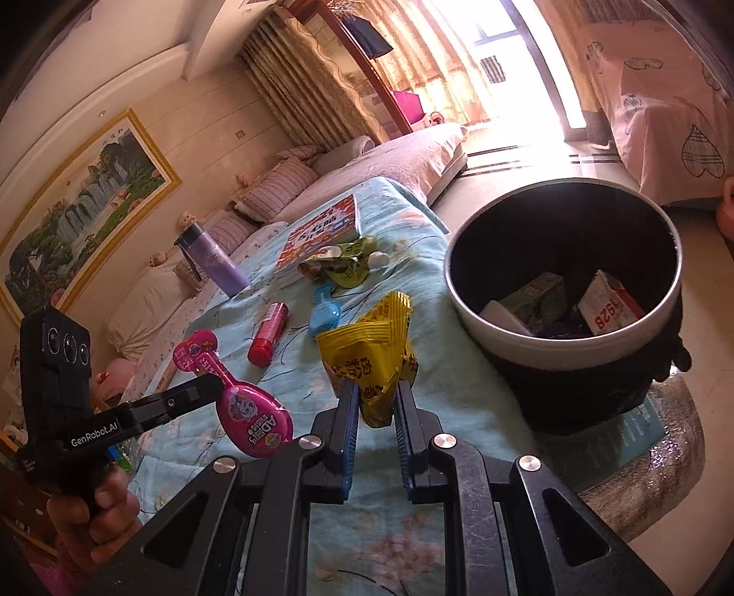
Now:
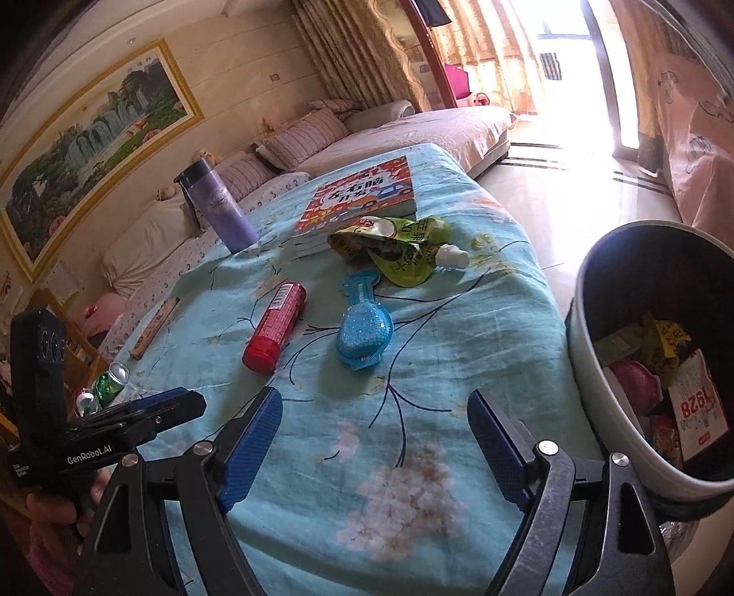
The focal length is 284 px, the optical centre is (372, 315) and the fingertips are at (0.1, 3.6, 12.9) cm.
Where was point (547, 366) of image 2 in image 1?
[427, 303]
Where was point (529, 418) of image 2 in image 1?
[419, 335]
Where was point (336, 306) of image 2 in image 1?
[308, 312]
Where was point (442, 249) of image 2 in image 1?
[371, 256]
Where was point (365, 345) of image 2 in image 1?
[323, 324]
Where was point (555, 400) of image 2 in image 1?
[432, 321]
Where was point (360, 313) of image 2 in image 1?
[321, 308]
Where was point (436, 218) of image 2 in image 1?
[369, 236]
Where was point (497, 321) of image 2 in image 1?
[402, 289]
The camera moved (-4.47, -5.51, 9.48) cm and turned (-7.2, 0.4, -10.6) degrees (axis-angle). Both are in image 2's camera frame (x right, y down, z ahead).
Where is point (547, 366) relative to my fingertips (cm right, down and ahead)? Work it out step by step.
Same point in image 1: (427, 303)
Lens distortion: too large to triangulate
Estimated depth ≈ 12.8 cm
Right of the camera ≈ 9.2 cm
Down from the camera ≈ 2.7 cm
From the fingertips = (right, down, depth) - fingertips = (9.2, 2.7, 12.8) - (0.1, 3.6, 12.9) = (9.1, -0.9, -0.1) cm
Is that point where the fingertips would close? no
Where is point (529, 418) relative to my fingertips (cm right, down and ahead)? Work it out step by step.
Same point in image 1: (419, 335)
Lens distortion: too large to triangulate
Estimated depth ≈ 11.7 cm
Right of the camera ≈ 7.7 cm
Down from the camera ≈ 5.1 cm
From the fingertips = (right, down, depth) - fingertips = (7.7, 5.1, 11.7) - (0.1, 3.6, 12.9) = (7.6, 1.5, -1.2) cm
Is that point where the fingertips would close? no
